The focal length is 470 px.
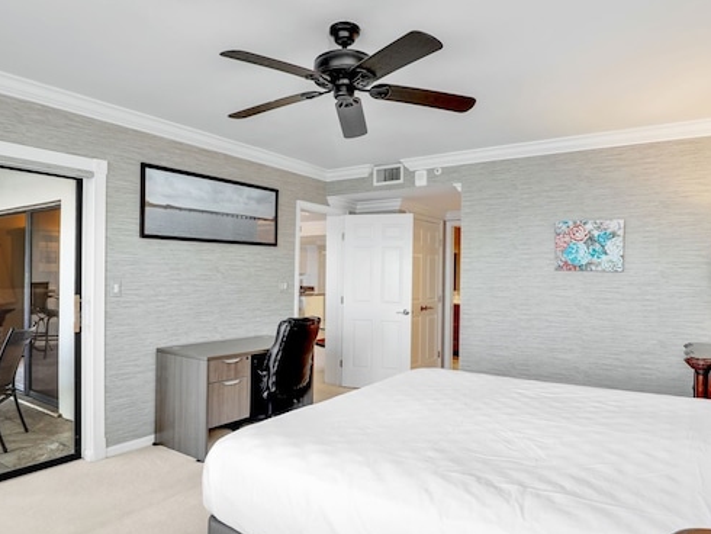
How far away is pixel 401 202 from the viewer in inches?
214

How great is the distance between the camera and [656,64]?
253 centimetres

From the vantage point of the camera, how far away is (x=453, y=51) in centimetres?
249

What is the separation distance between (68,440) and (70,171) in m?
1.92

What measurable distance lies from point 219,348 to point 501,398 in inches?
93.9

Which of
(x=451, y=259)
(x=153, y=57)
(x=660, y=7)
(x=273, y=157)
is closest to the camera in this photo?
(x=660, y=7)

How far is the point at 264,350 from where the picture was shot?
3.97m

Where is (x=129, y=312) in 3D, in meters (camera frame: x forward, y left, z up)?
(3.70, 1.68, -0.35)

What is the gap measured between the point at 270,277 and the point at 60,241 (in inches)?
70.6

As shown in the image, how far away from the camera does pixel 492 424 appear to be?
1.97 meters

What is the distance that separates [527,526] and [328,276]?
4734mm

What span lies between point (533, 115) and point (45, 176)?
3.50 meters

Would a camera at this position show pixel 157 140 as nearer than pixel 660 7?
No

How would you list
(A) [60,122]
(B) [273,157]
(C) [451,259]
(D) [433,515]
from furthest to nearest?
(C) [451,259]
(B) [273,157]
(A) [60,122]
(D) [433,515]

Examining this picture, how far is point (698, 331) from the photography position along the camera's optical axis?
3407 mm

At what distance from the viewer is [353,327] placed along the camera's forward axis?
18.5 feet

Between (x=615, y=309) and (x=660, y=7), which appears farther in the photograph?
(x=615, y=309)

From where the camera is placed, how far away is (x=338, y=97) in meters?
2.29

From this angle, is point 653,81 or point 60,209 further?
point 60,209

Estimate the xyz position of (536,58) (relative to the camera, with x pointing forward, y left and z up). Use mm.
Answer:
(2536, -991, 1138)

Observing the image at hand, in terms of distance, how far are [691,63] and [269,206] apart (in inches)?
141

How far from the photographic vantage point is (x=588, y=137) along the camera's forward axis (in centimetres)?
382

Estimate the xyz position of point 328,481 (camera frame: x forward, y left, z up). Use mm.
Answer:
(1521, 83, -685)
